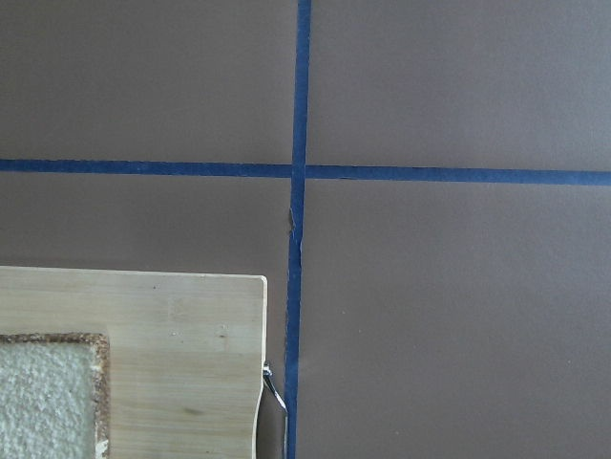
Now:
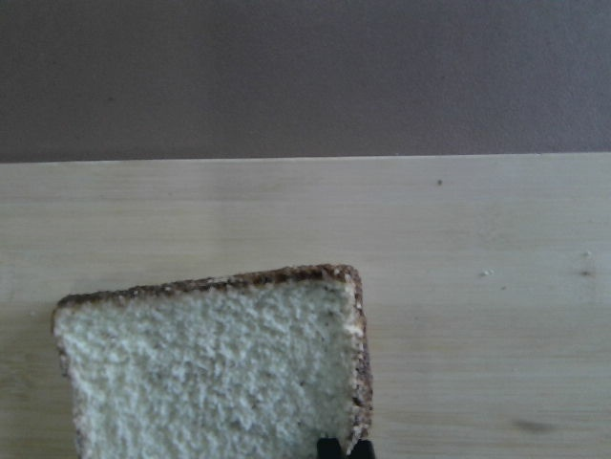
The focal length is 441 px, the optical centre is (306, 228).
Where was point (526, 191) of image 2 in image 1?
[196, 293]
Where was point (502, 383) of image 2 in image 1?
[179, 389]
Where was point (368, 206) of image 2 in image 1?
[118, 297]
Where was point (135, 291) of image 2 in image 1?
out of view
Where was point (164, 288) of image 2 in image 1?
[7, 339]
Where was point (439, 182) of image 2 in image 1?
[154, 287]
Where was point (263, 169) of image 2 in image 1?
[68, 276]
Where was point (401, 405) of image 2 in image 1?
[129, 398]
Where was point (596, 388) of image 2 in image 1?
[225, 394]
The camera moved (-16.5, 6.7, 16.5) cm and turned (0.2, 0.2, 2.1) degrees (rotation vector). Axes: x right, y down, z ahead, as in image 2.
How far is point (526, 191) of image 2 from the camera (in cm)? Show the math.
In image 1: (196, 293)
Lens distortion: small
Corrected for the turn = (196, 293) rotated by (-0.2, -0.2, -2.1) degrees = (197, 299)
Parallax in x = 197 − 526 = -329 px
Pixels from centre = 197 − 306 = -109 px
Depth = (focal length × move right − pixels from centre × move ahead) ÷ parallax = (441 × (-16.5) − (-109) × 16.5) ÷ (-329) = (-7276.5 − (-1798.5)) ÷ (-329) = -5478 ÷ (-329) = 16.7 cm
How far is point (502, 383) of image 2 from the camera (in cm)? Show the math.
In image 1: (179, 389)
Lens distortion: small
Corrected for the turn = (179, 389) rotated by (-0.2, -0.2, -2.1) degrees = (183, 395)
Parallax in x = 183 − 502 = -319 px
Pixels from centre = 183 − 306 = -123 px
Depth = (focal length × move right − pixels from centre × move ahead) ÷ parallax = (441 × (-16.5) − (-123) × 16.5) ÷ (-319) = (-7276.5 − (-2029.5)) ÷ (-319) = -5247 ÷ (-319) = 16.4 cm
